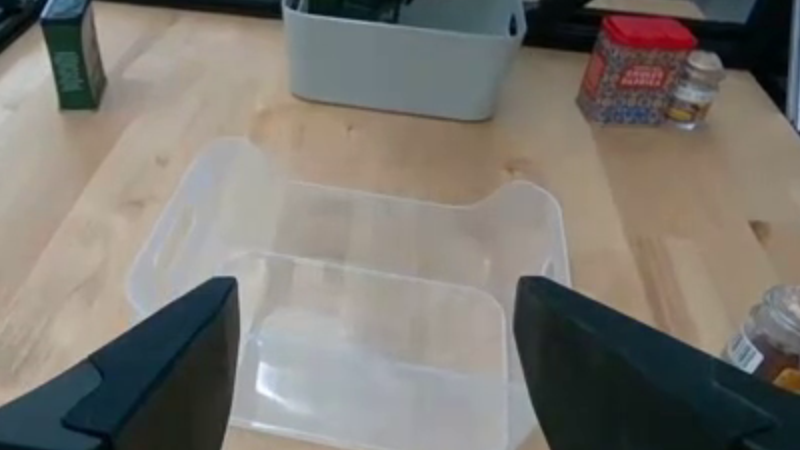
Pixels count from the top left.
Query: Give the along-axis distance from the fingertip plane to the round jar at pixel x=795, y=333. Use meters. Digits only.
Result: 0.182
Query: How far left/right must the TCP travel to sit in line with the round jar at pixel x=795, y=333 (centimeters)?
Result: right: 22.9
